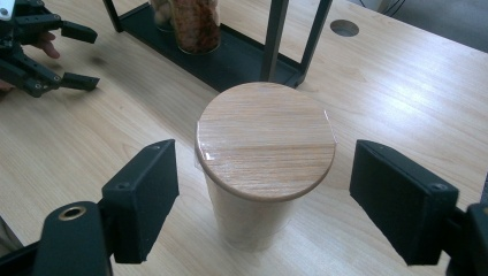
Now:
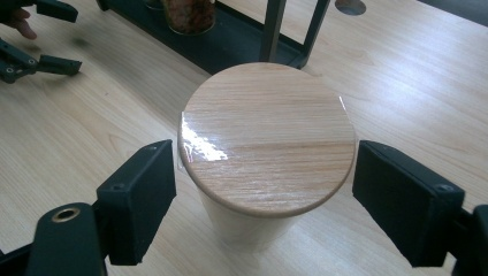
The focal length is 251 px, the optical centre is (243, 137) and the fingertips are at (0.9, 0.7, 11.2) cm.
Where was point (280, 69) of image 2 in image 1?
[276, 87]
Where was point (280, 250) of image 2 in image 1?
[279, 250]
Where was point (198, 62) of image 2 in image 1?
[205, 79]
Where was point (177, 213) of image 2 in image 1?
[185, 215]
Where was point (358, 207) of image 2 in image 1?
[352, 211]
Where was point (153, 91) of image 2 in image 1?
[163, 105]
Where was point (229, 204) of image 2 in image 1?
[235, 191]
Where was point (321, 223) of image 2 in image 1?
[317, 226]
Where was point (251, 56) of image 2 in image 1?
[253, 74]
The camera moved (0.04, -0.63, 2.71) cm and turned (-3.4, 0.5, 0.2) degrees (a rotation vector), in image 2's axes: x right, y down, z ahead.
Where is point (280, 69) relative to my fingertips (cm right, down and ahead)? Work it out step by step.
Match in image 1: (276, 87)
Lens distortion: small
With the camera's turn undone = (276, 87) rotated by (3.4, -0.5, -0.2) degrees = (274, 71)
Parallax in x = 274 − 280 = -6 px, too small to triangulate
Estimated depth ≈ 13.7 cm
Right of the camera = (x − centre x) × depth ÷ focal length = (280 − 243) × 13.7 ÷ 251 = 2.0 cm
Down from the camera = (y − centre y) × depth ÷ focal length = (69 − 137) × 13.7 ÷ 251 = -3.7 cm
Offset = (right, down, depth) − fingertips = (2.0, -3.7, 13.7) − (0.9, 0.7, 11.2) = (1.1, -4.4, 2.5) cm
Is that point where the fingertips would close? no
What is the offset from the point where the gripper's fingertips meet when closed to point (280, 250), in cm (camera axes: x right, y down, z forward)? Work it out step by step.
Match in image 1: (279, 250)
Lens distortion: small
With the camera's turn undone = (279, 250) rotated by (3.4, -0.5, -0.2) degrees = (276, 232)
Parallax in y = 232 − 250 = -18 px
Pixels from centre = 232 − 137 = 95 px
Depth = (focal length × move down − pixels from centre × move ahead) ÷ parallax = (251 × (-0.63) − 95 × 2.71) ÷ (-18) = (-158.13 − 257.45) ÷ (-18) = -415.58 ÷ (-18) = 23.1 cm
Right of the camera = (x − centre x) × depth ÷ focal length = (280 − 243) × 23.1 ÷ 251 = 3.4 cm
Down from the camera = (y − centre y) × depth ÷ focal length = (250 − 137) × 23.1 ÷ 251 = 10.4 cm
Offset = (right, down, depth) − fingertips = (3.4, 10.4, 23.1) − (0.9, 0.7, 11.2) = (2.5, 9.7, 11.9) cm
Is that point where the fingertips would close? no
